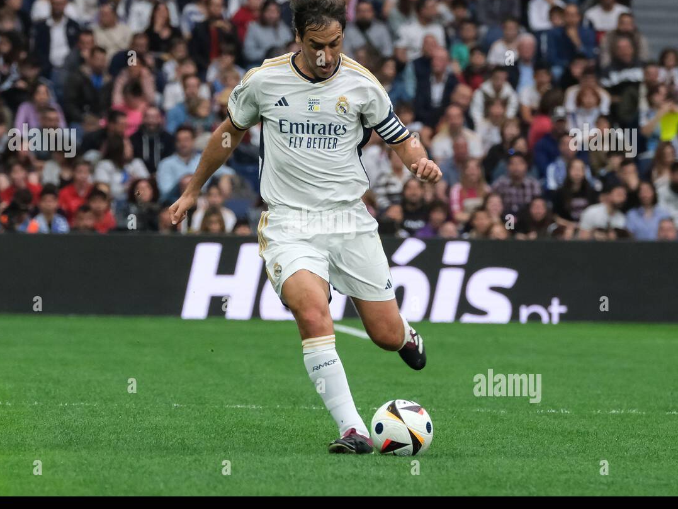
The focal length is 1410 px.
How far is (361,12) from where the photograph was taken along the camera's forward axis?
19.6 meters

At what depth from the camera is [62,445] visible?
294 inches

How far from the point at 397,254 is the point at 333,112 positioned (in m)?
8.57

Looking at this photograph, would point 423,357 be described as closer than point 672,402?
Yes

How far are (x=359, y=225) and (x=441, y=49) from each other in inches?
468

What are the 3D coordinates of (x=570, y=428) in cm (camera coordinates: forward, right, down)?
(862, 141, 106)

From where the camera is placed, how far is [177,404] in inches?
370

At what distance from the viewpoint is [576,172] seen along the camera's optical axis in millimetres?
17943

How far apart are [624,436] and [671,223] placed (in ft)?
31.7

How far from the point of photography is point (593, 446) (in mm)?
7876

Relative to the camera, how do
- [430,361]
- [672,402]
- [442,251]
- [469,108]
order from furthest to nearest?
[469,108], [442,251], [430,361], [672,402]

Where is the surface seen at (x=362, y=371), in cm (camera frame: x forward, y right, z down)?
(1179, 20, 98)

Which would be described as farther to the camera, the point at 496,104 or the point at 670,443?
the point at 496,104

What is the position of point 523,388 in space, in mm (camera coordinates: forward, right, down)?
(10778, 1411, 1023)

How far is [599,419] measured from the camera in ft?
29.8

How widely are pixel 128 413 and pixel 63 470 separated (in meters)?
2.22

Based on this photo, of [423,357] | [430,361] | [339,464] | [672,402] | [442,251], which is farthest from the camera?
[442,251]

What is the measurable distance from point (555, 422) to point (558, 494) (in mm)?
2738

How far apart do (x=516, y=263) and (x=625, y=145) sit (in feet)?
12.5

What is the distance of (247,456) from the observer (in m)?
7.18

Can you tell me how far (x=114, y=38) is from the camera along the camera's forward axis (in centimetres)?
1907

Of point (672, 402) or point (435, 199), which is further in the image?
point (435, 199)

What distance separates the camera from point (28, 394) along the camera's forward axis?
966 cm
